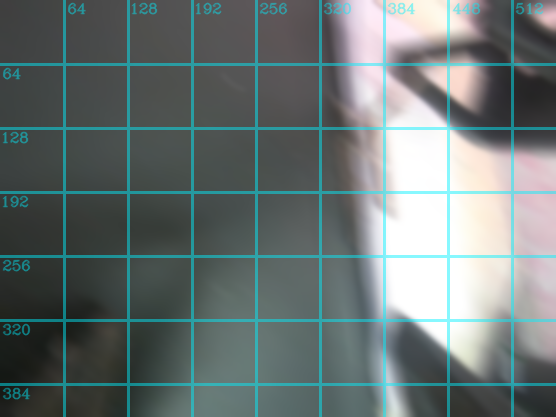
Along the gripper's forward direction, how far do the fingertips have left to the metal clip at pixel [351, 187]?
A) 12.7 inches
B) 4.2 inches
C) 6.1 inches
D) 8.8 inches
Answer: B
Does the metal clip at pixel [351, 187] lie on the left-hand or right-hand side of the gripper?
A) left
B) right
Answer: B
